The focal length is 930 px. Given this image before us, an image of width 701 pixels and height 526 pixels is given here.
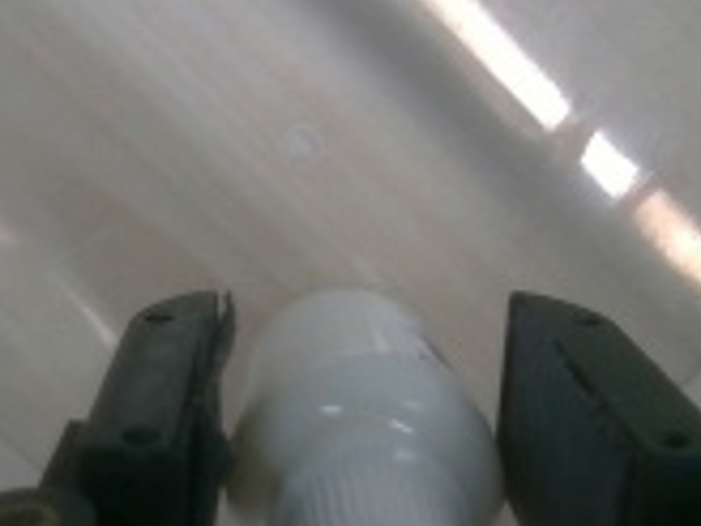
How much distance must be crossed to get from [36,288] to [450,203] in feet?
0.225

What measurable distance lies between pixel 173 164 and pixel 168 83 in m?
0.013

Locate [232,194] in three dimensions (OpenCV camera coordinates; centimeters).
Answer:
(-1.9, -1.1, 14.9)

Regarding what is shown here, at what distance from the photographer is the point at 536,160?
151 mm

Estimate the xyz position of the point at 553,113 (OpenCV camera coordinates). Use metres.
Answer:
(0.031, -0.023, 0.150)

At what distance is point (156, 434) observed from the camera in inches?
2.96

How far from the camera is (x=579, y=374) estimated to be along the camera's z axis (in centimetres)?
8.7

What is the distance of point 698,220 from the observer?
0.506ft

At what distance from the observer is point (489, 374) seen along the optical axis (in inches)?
6.12

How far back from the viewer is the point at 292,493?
8.0 centimetres

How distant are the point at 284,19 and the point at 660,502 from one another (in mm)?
97

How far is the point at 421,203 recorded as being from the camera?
5.94 inches

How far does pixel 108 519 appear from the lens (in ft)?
0.237

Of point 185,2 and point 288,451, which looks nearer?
point 288,451

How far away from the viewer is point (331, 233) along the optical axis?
0.151m

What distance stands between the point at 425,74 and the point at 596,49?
0.027 meters

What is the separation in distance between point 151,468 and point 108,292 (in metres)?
0.082

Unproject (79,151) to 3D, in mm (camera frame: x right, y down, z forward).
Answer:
(-43, -18, 146)

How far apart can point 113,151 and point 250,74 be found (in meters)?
0.025

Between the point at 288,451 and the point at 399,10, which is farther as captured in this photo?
the point at 399,10
